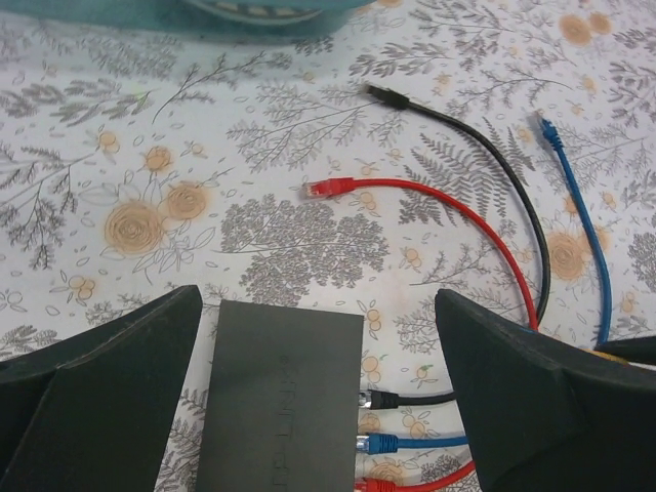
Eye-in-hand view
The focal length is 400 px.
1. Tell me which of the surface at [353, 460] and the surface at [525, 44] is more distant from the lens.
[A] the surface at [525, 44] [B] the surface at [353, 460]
[A] the surface at [525, 44]
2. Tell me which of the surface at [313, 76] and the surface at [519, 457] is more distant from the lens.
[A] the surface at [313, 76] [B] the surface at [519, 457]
[A] the surface at [313, 76]
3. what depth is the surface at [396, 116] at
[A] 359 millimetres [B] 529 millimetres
[A] 359 millimetres
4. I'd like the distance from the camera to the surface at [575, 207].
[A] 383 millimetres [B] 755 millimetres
[A] 383 millimetres
